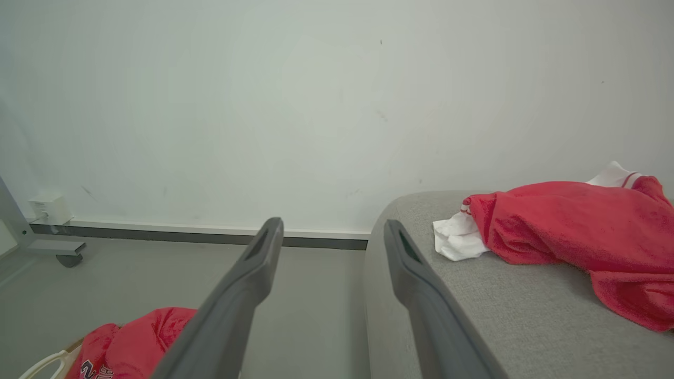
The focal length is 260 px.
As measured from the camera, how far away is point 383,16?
1.778ft

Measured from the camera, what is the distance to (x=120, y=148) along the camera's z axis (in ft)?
2.328

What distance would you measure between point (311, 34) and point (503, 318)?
2.072 ft

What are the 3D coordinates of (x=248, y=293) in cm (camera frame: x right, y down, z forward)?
(-2.6, 2.5, 7.7)

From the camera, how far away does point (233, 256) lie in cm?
81.9

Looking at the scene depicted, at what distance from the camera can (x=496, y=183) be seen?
2.387ft

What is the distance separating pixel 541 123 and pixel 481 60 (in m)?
0.235

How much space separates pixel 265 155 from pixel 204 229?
13.28 inches

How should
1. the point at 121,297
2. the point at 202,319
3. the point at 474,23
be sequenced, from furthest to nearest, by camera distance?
the point at 121,297 > the point at 474,23 > the point at 202,319

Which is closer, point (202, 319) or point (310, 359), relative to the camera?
point (202, 319)

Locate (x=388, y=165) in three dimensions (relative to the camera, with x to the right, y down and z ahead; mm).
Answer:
(145, -122, 711)

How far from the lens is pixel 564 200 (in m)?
0.269

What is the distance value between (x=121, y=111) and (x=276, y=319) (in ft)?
2.226

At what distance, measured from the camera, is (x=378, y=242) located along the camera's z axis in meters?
0.443

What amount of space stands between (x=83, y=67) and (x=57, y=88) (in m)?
0.112

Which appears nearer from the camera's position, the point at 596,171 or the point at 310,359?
the point at 310,359

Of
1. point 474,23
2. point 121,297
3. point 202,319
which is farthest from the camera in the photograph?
point 121,297

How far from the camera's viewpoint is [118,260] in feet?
2.549

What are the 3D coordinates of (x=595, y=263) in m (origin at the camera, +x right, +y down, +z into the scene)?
(0.248, 0.052, 0.231)

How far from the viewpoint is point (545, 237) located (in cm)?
25.6

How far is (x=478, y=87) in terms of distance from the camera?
602mm

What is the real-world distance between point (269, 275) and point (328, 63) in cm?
62.3

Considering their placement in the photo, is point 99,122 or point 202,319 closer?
point 202,319
